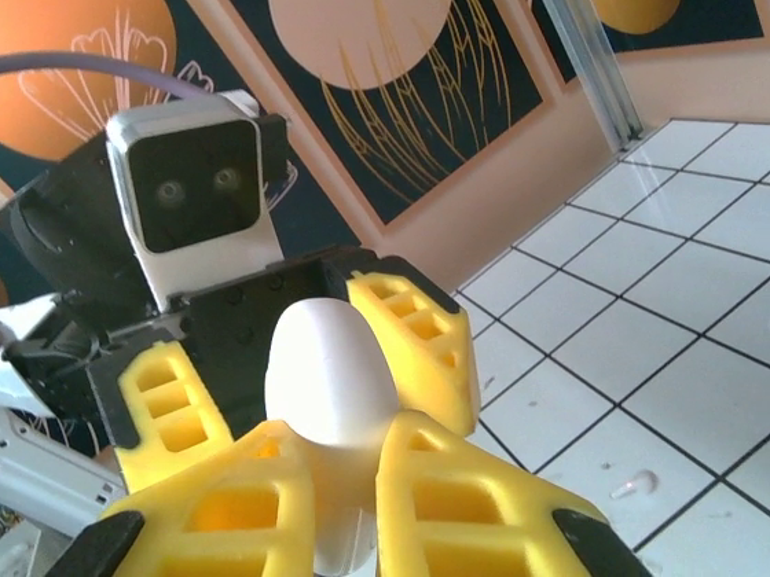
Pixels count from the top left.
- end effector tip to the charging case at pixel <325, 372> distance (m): 0.015
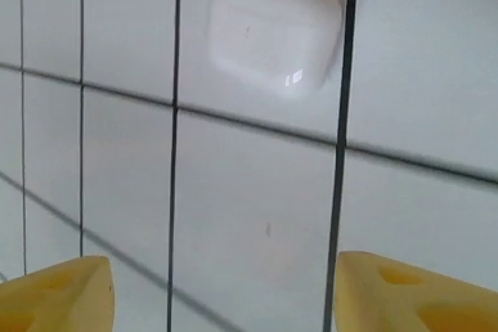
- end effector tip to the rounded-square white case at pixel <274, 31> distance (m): 0.113
